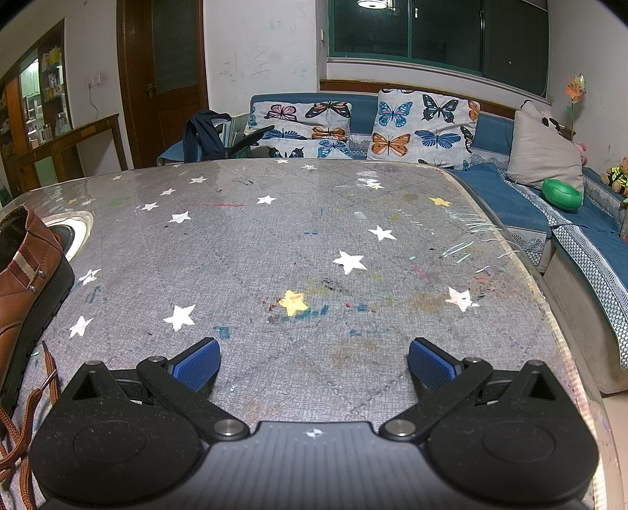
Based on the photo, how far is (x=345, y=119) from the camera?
1.465 m

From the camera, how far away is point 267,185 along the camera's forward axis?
13.69 inches

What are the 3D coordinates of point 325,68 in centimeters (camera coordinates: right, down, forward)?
(8.5, -152.9, 179.9)

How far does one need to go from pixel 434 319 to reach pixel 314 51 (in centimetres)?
189.4

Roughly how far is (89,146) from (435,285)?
3.024 meters

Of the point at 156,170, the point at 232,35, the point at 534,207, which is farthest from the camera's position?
the point at 232,35

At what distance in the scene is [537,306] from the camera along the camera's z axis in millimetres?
172

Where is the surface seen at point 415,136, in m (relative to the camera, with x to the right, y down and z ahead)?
(0.546, -0.726, 1.377)

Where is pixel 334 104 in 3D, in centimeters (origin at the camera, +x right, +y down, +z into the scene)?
(11.7, -94.2, 144.4)

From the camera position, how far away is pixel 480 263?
8.47 inches

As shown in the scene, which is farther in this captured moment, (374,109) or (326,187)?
(374,109)

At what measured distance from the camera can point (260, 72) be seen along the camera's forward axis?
5.088ft

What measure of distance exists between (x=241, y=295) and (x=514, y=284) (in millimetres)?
209

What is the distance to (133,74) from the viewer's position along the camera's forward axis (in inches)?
63.25

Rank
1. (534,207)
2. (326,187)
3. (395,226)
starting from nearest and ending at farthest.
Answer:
1. (395,226)
2. (326,187)
3. (534,207)

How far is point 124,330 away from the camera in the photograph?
16.1cm

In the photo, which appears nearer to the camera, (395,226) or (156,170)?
(395,226)

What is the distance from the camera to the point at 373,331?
164 mm

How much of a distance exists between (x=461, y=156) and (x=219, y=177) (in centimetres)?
143.6

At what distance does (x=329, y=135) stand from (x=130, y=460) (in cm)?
164.7

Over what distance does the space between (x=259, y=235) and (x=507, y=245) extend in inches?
9.36

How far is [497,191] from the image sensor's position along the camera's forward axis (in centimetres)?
116.8

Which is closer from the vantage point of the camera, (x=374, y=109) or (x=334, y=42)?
(x=374, y=109)
